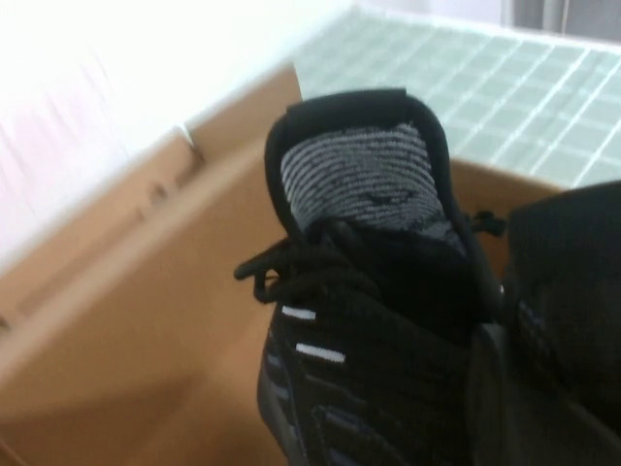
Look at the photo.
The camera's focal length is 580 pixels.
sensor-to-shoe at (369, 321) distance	0.158 m
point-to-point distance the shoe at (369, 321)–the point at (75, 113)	0.514 m
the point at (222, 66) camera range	0.701 m
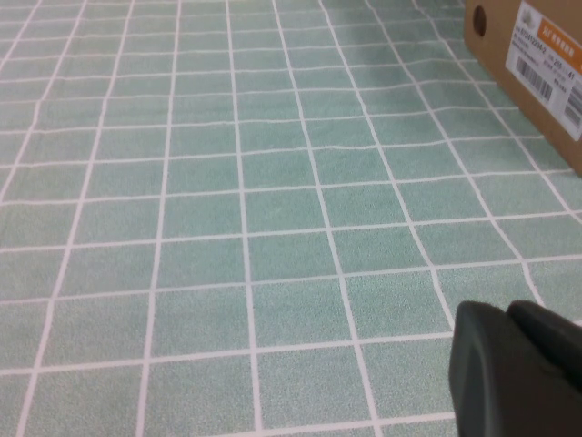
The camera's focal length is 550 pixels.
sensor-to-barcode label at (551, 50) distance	0.355 m
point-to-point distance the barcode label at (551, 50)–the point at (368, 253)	0.189 m
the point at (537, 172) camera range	0.344 m
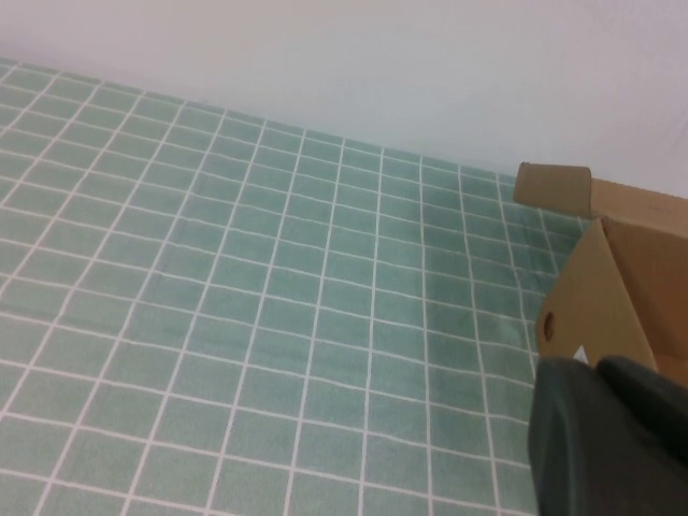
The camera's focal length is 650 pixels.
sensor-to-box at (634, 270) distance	0.542 m
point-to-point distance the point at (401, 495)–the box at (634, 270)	0.275 m
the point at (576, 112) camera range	0.724 m
